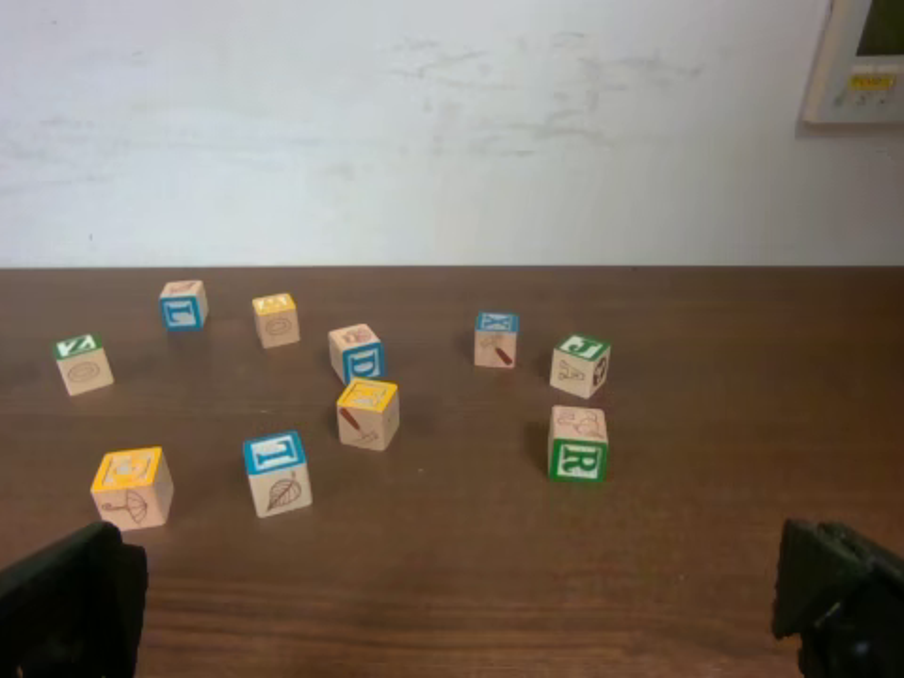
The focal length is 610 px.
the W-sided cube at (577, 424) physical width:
0.030 meters
